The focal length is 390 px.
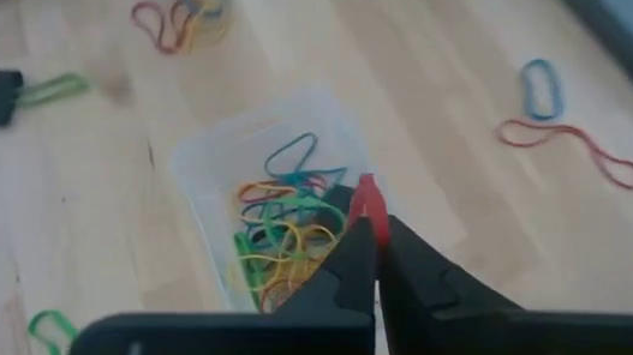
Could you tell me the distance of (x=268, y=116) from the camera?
0.397 m

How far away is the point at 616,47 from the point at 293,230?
396 mm

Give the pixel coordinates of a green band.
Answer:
[29, 90]

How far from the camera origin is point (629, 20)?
16.34 inches

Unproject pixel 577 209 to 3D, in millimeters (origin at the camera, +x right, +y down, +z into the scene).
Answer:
(239, 29, 350)

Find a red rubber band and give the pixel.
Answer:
(365,202)

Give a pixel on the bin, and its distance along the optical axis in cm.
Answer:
(192,161), 38.1 cm

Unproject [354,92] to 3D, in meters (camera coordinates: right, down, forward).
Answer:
(0.040, -0.087, 0.405)

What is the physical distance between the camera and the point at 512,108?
15.42 inches

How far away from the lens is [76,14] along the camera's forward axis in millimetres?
454

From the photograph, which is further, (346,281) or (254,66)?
(254,66)

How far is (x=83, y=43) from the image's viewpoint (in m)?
0.439

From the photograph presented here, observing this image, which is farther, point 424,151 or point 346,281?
point 424,151

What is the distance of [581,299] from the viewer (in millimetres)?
321

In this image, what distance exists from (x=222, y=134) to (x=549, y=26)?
14.87 inches

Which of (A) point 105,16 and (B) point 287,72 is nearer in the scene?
(B) point 287,72

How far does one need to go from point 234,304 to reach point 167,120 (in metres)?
0.196

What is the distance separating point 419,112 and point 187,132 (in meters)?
0.233

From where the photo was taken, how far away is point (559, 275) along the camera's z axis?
1.079ft

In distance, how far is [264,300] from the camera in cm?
32.0
